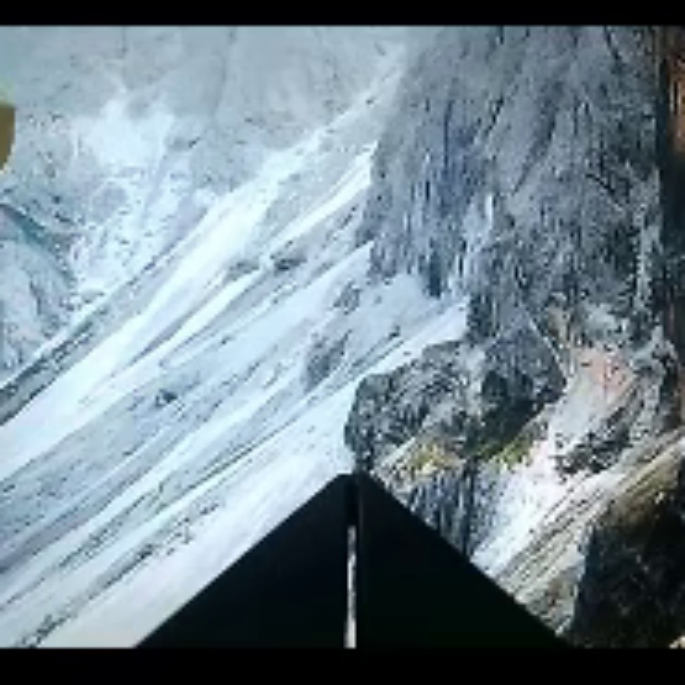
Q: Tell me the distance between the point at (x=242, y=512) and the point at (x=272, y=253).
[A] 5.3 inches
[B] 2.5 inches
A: A
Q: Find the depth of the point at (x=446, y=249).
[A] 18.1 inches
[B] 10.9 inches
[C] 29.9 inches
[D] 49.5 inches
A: A
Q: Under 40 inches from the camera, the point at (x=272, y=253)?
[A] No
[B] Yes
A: B
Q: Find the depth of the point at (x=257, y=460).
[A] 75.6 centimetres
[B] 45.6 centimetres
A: B
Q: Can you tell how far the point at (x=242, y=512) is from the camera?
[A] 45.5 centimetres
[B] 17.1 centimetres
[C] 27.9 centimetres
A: A
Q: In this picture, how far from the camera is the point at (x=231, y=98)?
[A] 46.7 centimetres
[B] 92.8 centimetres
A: A
